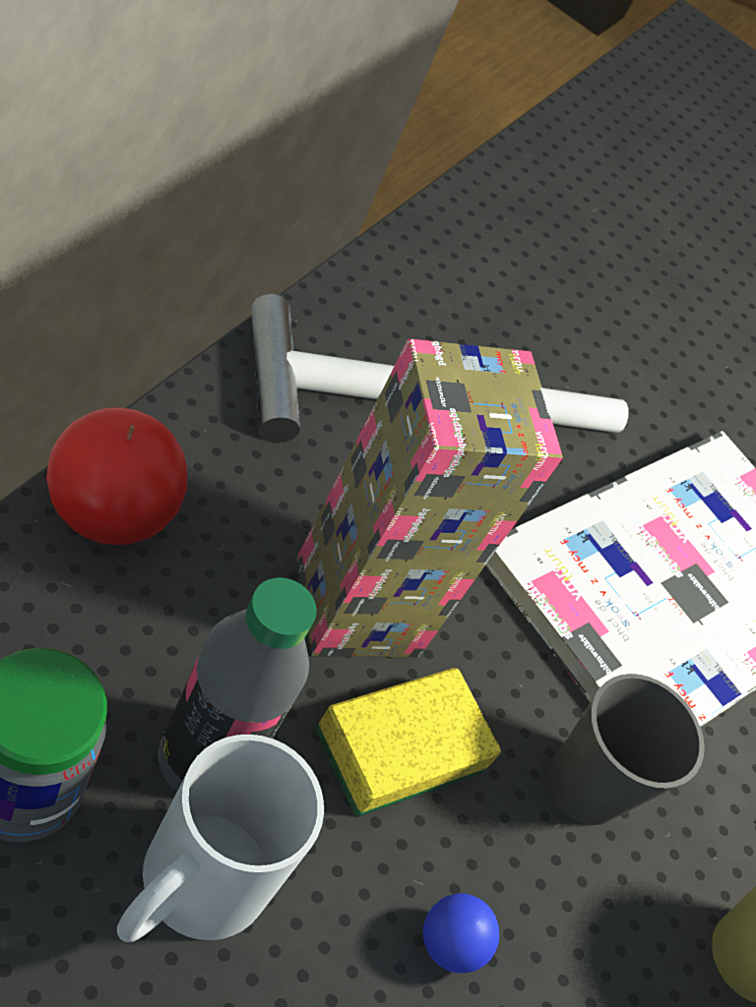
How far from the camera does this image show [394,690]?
742mm

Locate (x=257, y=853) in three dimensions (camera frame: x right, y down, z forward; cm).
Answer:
(-6.4, 18.5, 68.5)

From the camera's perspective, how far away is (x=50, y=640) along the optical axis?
0.721 meters

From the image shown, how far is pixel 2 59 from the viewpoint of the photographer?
90.3 cm

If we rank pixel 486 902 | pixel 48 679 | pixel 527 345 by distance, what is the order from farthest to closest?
1. pixel 527 345
2. pixel 486 902
3. pixel 48 679

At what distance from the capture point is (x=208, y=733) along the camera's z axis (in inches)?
25.13

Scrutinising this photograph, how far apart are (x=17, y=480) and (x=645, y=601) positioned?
812mm

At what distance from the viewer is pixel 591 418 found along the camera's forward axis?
37.13 inches

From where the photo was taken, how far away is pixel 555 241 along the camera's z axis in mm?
1083

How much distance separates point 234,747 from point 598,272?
60.6 cm

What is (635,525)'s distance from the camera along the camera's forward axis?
89.7 cm

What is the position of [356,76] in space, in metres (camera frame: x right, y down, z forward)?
(-0.024, -0.484, 1.464)

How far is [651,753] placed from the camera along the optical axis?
2.502 feet

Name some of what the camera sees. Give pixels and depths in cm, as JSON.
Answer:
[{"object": "book", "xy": [649, 577], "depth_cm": 87.3}, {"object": "bottle", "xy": [242, 676], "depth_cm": 60.1}]

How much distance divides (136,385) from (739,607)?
86.8 cm

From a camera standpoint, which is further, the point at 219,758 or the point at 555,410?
the point at 555,410

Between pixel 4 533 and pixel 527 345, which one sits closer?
pixel 4 533

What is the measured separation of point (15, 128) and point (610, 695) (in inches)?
23.96
